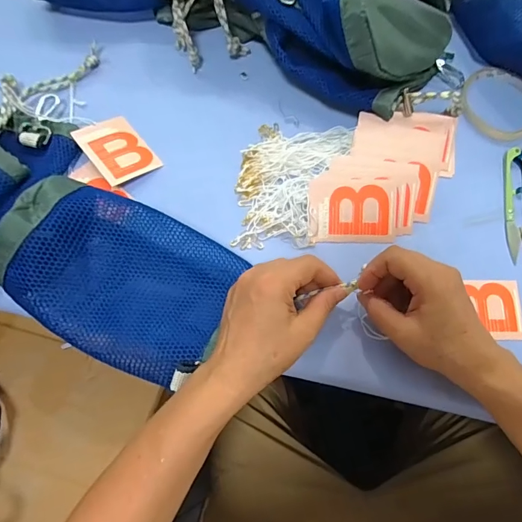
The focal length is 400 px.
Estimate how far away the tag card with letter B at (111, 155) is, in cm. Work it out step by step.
Edge pixels: (71, 132), (162, 165)
Real span: about 9.7 cm
Apparent span = sqrt((162 - 71)^2 + (165 - 132)^2) = 97 px
Distance = focal length * real span / apparent span = 400 * 9.7 / 97 = 40.0 cm
